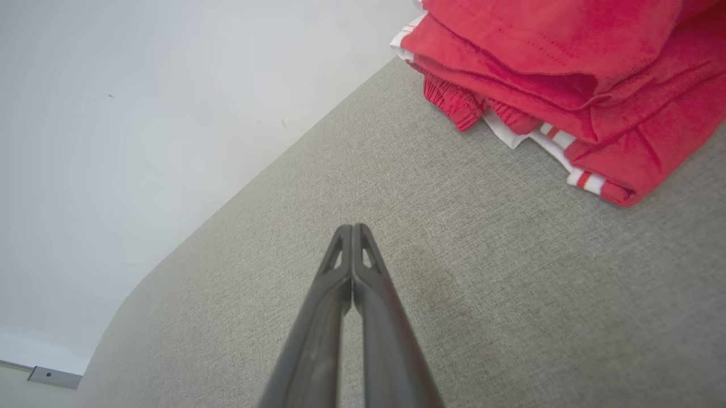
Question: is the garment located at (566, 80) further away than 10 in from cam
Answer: nope

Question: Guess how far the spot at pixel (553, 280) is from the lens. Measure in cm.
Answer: 12

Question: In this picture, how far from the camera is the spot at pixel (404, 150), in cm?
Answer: 22

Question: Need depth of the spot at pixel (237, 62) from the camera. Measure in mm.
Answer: 490

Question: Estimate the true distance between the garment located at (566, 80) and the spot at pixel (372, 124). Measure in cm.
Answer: 18

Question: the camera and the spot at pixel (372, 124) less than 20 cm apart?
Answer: nope

